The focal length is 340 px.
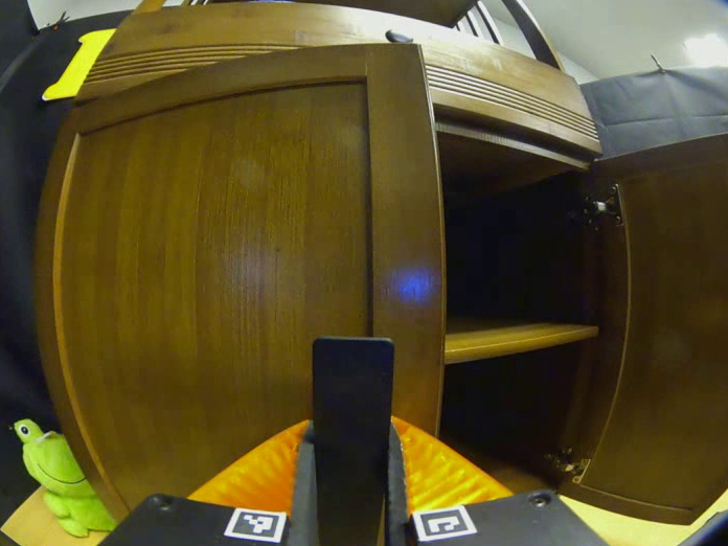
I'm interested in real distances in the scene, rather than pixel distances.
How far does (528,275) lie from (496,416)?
29.7 cm

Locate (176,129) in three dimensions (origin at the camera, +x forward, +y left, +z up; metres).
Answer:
(0.162, 0.113, 0.100)

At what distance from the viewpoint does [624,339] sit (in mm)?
289

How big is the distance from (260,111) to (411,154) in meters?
0.089

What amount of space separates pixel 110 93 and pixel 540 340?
0.473 meters

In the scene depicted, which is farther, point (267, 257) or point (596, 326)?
point (596, 326)

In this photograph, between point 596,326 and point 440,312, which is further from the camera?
point 596,326

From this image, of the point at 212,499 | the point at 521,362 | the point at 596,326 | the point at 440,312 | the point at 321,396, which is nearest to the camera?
the point at 212,499

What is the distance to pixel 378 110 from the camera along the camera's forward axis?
0.164 meters

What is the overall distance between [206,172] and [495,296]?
494 millimetres

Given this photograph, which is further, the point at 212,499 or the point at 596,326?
the point at 596,326

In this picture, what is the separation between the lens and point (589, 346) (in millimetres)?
343

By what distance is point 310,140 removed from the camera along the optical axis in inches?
6.40

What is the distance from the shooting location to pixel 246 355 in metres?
0.160

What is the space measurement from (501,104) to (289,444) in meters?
0.356

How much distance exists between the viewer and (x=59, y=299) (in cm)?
17.3

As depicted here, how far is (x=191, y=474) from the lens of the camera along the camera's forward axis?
16.1 cm

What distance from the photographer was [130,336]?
166 millimetres

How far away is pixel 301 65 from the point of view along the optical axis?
159 mm

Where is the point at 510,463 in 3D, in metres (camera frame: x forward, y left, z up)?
(0.446, -0.257, -0.369)

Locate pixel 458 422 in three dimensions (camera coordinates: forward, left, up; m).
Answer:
(0.620, -0.202, -0.354)

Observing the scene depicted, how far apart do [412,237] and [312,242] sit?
0.049 m

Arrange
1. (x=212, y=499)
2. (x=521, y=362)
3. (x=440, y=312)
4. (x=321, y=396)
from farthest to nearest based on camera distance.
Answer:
(x=521, y=362)
(x=440, y=312)
(x=321, y=396)
(x=212, y=499)
